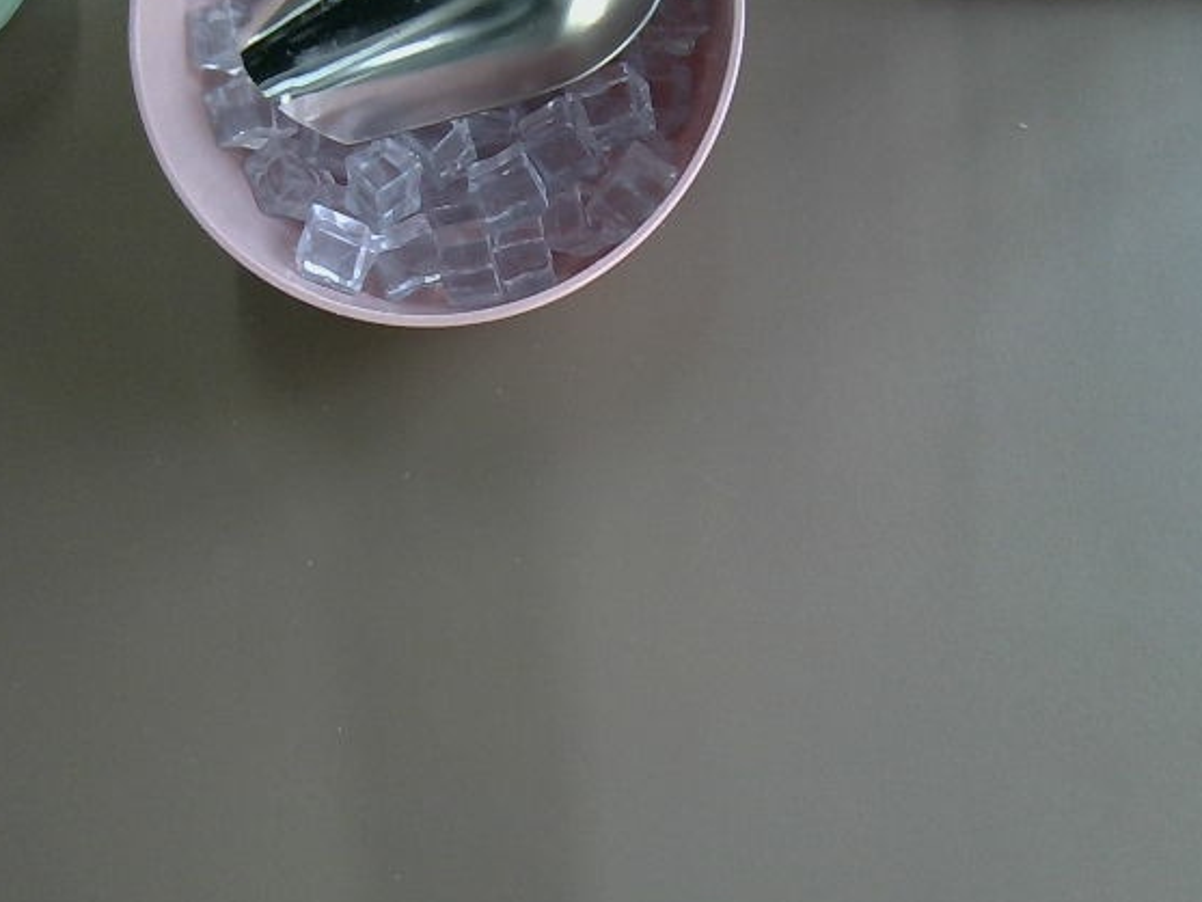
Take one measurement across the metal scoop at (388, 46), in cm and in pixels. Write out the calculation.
Actual size ≈ 13.5 cm
Opposite edges: (242, 46), (624, 46)
Size in pixels = 624 - 242 = 382 px
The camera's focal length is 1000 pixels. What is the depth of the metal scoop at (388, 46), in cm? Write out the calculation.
Distance = focal length · actual size / size in pixels = 1000 · 13.5 / 382 = 35.3 cm
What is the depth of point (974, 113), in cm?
40.9
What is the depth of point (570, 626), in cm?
41.6
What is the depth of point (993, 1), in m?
0.409
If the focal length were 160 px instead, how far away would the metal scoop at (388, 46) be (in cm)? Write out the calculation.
Distance = focal length · actual size / size in pixels = 160 · 13.5 / 382 = 5.7 cm
